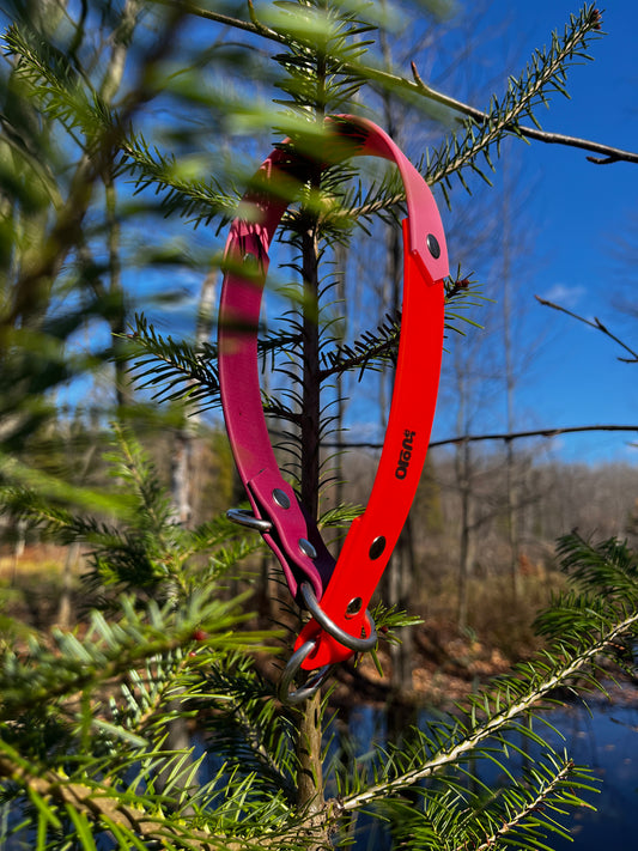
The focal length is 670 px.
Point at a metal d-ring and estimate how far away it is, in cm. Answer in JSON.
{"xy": [335, 628], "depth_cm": 25.1}
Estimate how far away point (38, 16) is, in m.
0.197
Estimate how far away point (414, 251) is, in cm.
26.4
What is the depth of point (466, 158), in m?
0.343
